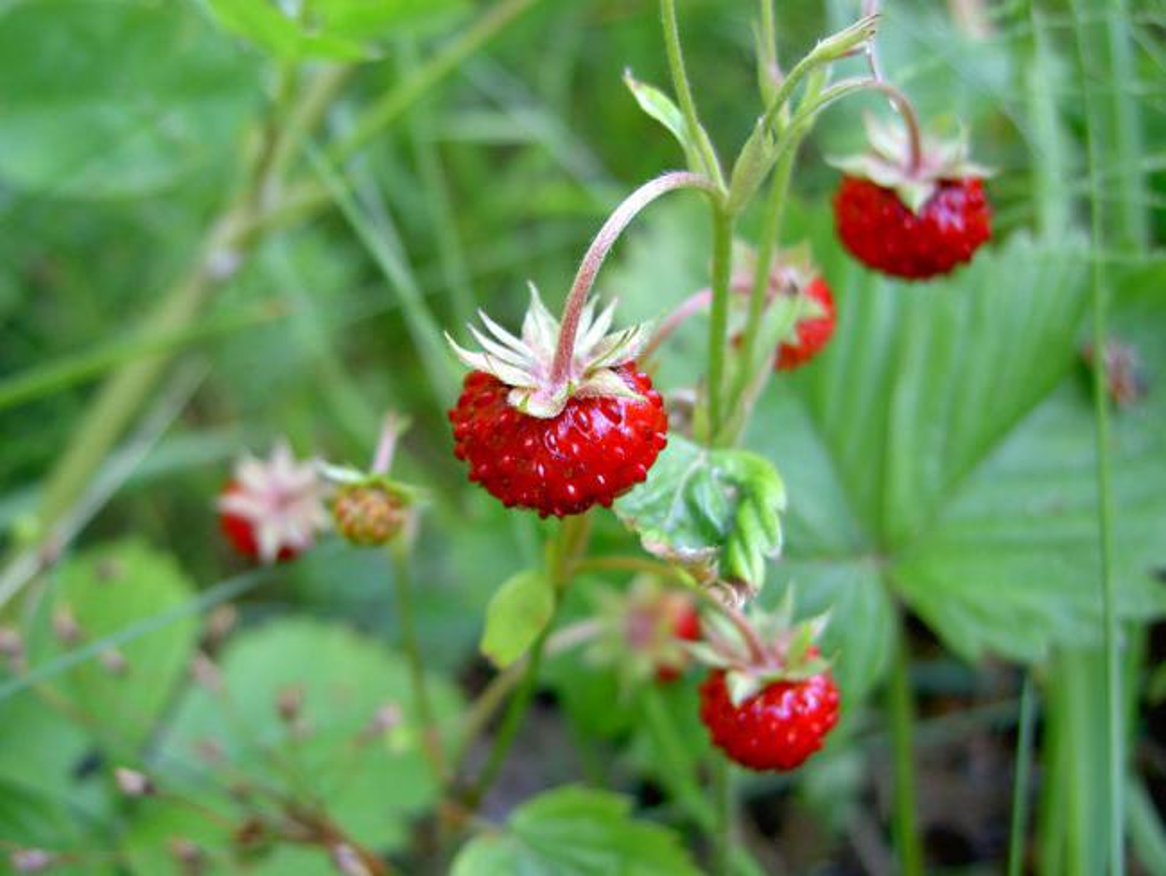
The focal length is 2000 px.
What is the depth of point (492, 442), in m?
0.124
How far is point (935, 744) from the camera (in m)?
0.216
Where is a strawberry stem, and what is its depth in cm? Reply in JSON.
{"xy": [601, 254], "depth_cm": 12.0}
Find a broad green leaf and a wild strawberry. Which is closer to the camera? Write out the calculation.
Broad green leaf: at (316, 735), depth ≈ 19.6 cm
Wild strawberry: at (558, 415), depth ≈ 12.3 cm
Comparison: 12.3 < 19.6
Closer: wild strawberry
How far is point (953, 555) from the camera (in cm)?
17.6
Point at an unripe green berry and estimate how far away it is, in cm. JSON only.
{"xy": [370, 514], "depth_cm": 15.0}
